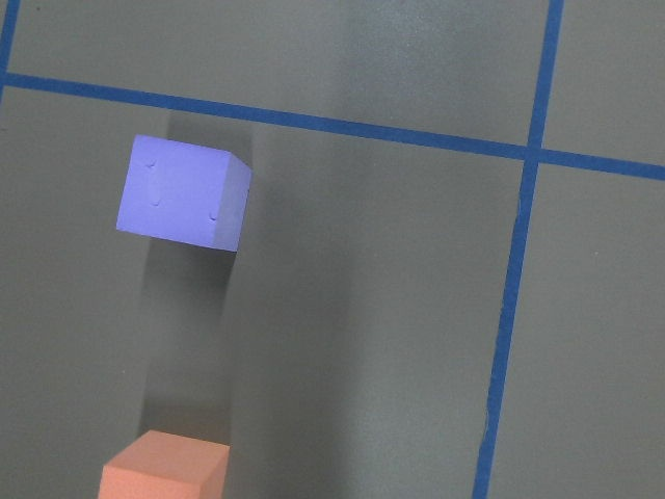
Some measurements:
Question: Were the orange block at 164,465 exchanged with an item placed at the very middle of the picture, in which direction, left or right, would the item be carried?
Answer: left

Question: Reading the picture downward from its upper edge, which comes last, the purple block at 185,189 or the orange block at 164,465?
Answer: the orange block

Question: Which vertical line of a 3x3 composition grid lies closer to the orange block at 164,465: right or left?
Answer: left

